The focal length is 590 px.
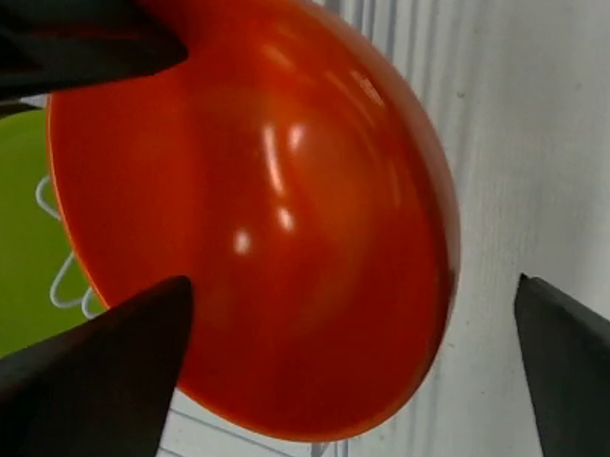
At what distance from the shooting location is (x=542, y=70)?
26.6 cm

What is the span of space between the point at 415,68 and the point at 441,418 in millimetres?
211

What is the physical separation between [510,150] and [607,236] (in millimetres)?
64

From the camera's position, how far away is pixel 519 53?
269mm

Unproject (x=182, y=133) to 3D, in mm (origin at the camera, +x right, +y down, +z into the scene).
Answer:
(-35, -27, 174)

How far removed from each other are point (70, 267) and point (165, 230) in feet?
0.671

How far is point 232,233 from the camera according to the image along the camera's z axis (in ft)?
0.600

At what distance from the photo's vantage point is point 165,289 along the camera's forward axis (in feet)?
0.467

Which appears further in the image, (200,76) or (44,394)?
(200,76)

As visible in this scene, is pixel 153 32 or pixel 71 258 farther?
pixel 71 258

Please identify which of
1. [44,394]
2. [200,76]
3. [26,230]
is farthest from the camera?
[26,230]

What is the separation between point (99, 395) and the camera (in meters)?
0.110

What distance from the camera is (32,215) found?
34.5 cm

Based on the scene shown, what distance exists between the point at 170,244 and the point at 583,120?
0.646 ft

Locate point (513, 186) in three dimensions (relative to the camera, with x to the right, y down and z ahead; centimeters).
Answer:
(10.7, -2.1, 29.1)

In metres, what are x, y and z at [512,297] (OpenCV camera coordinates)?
(0.112, 0.037, 0.310)

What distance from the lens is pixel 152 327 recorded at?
131 millimetres

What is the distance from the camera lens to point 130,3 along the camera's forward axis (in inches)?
5.03

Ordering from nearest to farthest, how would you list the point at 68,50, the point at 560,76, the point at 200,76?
the point at 68,50 → the point at 200,76 → the point at 560,76

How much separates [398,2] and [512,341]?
0.629 ft

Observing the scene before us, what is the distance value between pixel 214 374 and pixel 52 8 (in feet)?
0.345

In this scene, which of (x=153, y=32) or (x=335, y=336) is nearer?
(x=153, y=32)

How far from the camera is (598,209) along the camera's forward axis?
0.272m
